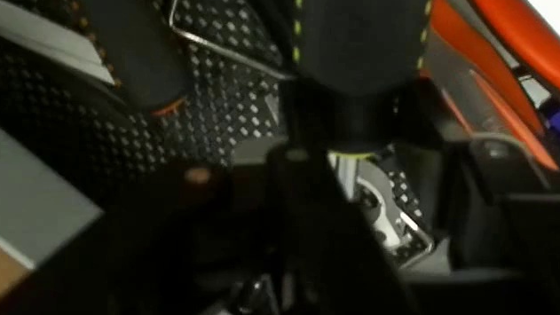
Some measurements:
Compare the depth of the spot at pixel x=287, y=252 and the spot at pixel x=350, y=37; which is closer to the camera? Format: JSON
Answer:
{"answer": "spot at pixel x=287, y=252"}
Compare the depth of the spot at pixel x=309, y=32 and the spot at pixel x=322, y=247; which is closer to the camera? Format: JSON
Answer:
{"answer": "spot at pixel x=322, y=247"}
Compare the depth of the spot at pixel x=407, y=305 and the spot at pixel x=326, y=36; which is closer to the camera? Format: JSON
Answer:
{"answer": "spot at pixel x=407, y=305"}
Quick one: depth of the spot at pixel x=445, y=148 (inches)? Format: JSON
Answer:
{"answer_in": 5.6}
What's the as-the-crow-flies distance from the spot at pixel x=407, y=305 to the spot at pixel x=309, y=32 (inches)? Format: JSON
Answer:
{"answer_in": 3.5}
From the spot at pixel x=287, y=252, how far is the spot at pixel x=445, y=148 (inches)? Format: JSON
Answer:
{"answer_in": 2.4}
